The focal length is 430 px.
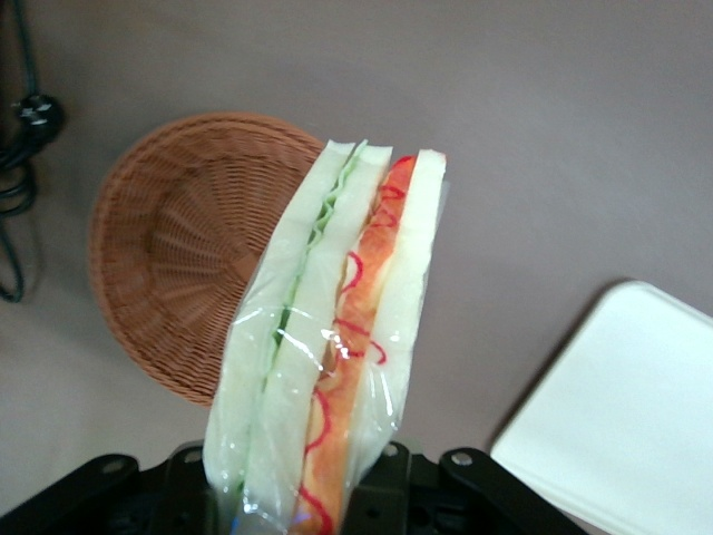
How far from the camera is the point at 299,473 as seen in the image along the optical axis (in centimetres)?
9.8

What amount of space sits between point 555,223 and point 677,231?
0.116 meters

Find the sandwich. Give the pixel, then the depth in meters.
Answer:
(329, 347), 0.113 meters

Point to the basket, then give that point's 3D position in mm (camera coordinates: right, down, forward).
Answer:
(184, 251), at (-180, -23, 443)

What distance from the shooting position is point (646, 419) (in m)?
0.467

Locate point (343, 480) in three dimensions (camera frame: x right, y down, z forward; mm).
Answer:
(-4, 47, 97)

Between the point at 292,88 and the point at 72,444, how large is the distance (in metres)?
0.509

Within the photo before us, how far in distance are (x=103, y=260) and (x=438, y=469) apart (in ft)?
1.325

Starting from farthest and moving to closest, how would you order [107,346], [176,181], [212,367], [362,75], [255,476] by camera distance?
[107,346] > [212,367] > [176,181] > [362,75] > [255,476]

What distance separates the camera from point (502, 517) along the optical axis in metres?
0.090

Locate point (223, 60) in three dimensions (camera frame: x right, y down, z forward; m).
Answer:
(-0.128, -0.199, 0.403)

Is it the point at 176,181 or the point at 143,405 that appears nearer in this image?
the point at 176,181

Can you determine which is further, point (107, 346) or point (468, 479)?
point (107, 346)

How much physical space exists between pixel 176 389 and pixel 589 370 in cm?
43.1

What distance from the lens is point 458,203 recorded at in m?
0.423

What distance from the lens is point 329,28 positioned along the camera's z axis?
0.389 metres

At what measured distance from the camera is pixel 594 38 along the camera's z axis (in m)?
0.375

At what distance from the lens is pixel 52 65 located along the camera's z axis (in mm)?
415

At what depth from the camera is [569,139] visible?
0.399 meters
